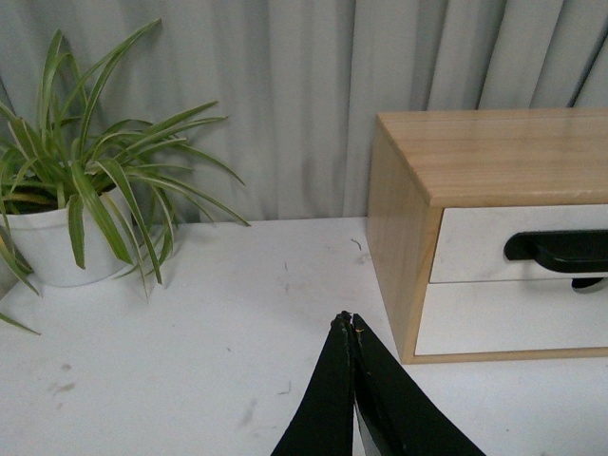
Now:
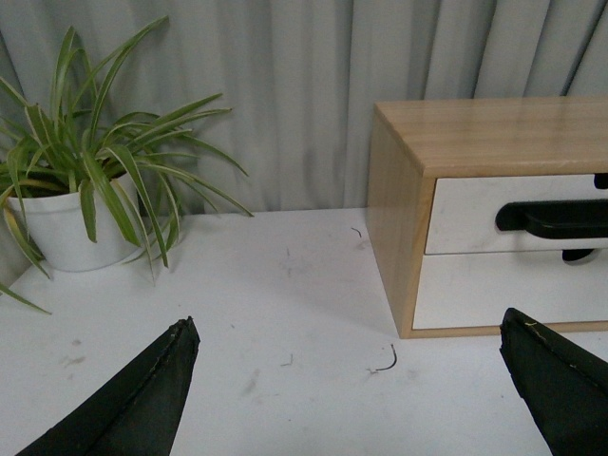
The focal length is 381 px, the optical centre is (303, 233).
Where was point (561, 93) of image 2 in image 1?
[569, 103]
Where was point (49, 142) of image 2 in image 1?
[36, 156]
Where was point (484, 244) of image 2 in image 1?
[492, 273]
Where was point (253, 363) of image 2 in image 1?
[249, 390]
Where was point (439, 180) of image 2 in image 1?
[446, 209]
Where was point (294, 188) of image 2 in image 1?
[292, 197]
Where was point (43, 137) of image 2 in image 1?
[29, 150]
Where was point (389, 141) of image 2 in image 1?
[392, 157]
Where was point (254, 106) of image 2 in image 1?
[250, 114]
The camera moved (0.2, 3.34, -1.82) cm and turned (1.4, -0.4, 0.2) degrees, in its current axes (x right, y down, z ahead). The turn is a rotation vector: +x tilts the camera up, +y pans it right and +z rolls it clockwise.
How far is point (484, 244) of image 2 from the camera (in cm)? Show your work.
In image 1: (492, 273)
Lens distortion: small
With the camera's turn undone = (492, 273) rotated by (-1.4, 0.4, -0.2) degrees = (496, 282)
Parallax in y = 282 - 244 = 38 px
Pixels from centre = 282 - 233 = 49 px
Depth = (focal length * move down - pixels from centre * move ahead) / parallax = (381 * 3.34 - 49 * (-1.82)) / 38 = (1272.54 - (-89.18)) / 38 = 1361.72 / 38 = 35.8 cm
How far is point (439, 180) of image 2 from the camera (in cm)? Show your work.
In image 1: (446, 209)
Lens distortion: small
With the camera's turn undone = (446, 209) rotated by (-1.4, 0.4, -0.2) degrees = (449, 218)
Parallax in y = 218 - 180 = 38 px
Pixels from centre = 218 - 233 = -15 px
Depth = (focal length * move down - pixels from centre * move ahead) / parallax = (381 * 3.34 - (-15) * (-1.82)) / 38 = (1272.54 - 27.3) / 38 = 1245.24 / 38 = 32.8 cm
